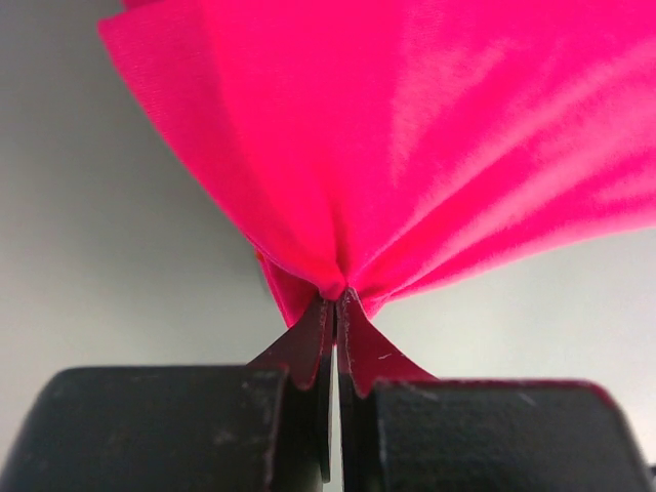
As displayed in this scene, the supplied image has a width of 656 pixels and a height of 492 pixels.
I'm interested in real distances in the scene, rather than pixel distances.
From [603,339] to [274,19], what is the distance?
230 mm

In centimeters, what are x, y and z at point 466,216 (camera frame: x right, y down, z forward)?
(4.8, -1.1, 14.3)

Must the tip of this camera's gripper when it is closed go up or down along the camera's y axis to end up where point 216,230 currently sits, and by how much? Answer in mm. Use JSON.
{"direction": "up", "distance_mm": 25}

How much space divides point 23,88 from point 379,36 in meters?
0.091

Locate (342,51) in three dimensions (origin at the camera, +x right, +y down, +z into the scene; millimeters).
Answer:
(3, -53, 109)

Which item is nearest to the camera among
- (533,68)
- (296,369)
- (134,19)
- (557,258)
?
(296,369)

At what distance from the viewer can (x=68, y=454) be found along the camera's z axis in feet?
0.099

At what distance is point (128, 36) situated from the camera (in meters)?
0.098

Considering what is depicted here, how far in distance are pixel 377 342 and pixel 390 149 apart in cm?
6.3

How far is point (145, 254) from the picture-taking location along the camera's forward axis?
13.7 centimetres

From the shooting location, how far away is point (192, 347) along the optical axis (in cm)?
17.2

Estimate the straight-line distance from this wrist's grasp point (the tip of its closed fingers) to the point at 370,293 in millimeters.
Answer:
13

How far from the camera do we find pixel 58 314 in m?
0.148

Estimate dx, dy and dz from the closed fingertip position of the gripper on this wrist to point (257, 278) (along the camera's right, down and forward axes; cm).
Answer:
(-3.0, -0.7, 0.3)

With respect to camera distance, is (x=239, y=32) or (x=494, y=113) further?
(x=494, y=113)

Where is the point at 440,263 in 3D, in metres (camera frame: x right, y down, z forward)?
(0.042, 0.007, 0.157)

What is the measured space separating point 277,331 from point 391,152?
92 millimetres

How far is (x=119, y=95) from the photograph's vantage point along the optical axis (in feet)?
0.339

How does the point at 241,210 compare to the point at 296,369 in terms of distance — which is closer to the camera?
the point at 296,369

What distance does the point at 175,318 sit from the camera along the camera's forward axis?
0.159 meters

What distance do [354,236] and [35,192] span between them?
3.84 inches

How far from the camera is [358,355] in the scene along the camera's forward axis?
0.278 ft

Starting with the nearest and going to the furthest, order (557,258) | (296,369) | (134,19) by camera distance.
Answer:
(296,369), (134,19), (557,258)

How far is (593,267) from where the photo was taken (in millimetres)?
177

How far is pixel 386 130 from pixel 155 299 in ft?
0.343

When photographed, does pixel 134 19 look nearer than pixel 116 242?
Yes

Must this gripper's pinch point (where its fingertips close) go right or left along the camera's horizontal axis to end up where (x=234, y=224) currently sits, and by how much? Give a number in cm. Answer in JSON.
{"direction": "left", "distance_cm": 3.4}
